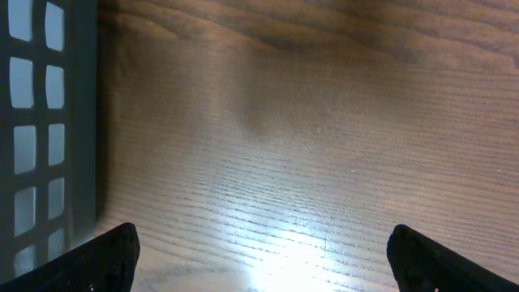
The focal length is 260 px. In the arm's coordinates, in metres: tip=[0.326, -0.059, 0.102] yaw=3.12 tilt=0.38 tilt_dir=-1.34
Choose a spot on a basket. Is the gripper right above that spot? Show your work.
Basket: at (49, 122)
Going straight down, the gripper lands at: (274, 176)
Error right in the picture ≈ -0.138 m
Error up in the picture ≈ 0.042 m
Picture right, in the arm's axes = (cos(yaw), sin(yaw)) = (cos(3.12), sin(3.12)) = (-1.000, 0.022)
Picture up, in the arm's axes = (-sin(yaw), cos(yaw)) = (-0.022, -1.000)
Move = error right · picture right + error up · picture up = -0.138 · (-1.000, 0.022) + 0.042 · (-0.022, -1.000) = (0.137, -0.045) m
New position = tip + move = (0.326, -0.059) + (0.137, -0.045) = (0.463, -0.104) m
Distance to move = √(0.137² + (-0.045)²) = 0.144 m
Lined up (within 0.02 m)? 0.144 ≥ 0.02, so no
